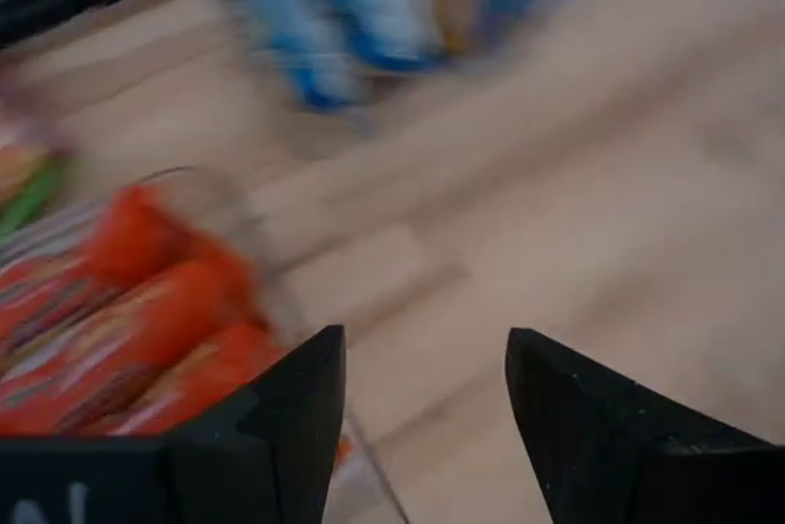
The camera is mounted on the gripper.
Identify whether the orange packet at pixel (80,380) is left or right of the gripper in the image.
left
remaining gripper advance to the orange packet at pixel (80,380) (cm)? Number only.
9.7
